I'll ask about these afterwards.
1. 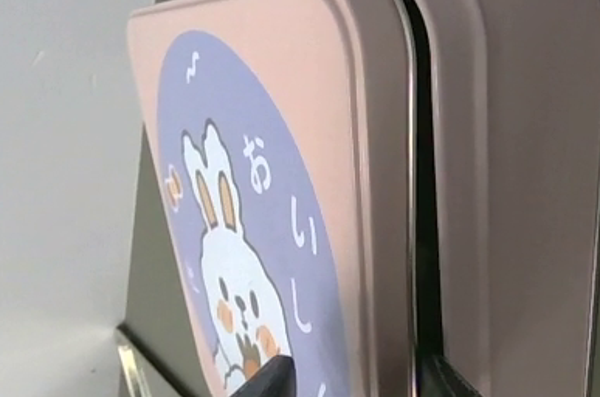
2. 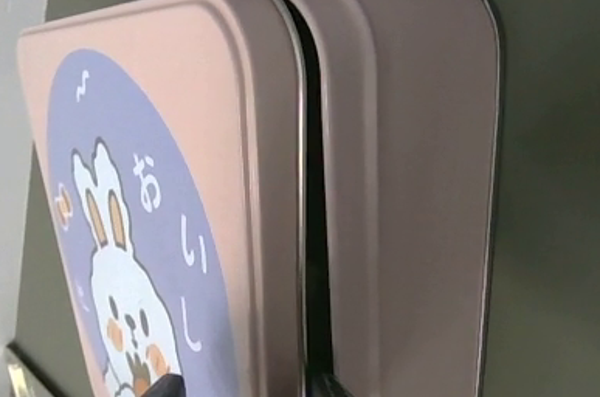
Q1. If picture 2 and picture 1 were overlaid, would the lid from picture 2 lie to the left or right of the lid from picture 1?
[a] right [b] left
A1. [b] left

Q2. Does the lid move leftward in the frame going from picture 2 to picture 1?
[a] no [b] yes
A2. [a] no

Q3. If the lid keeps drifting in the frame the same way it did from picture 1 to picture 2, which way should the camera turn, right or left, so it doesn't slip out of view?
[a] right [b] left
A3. [b] left

